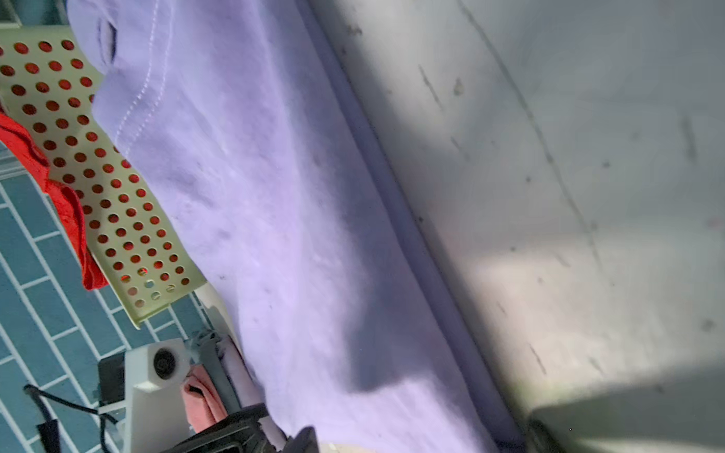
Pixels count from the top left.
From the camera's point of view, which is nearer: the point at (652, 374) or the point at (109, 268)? point at (652, 374)
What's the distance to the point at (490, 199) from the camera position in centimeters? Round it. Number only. 7
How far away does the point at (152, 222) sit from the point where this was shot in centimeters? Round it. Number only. 42
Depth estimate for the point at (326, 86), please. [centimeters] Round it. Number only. 9
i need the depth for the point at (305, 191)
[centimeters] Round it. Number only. 9
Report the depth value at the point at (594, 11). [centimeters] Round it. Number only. 5
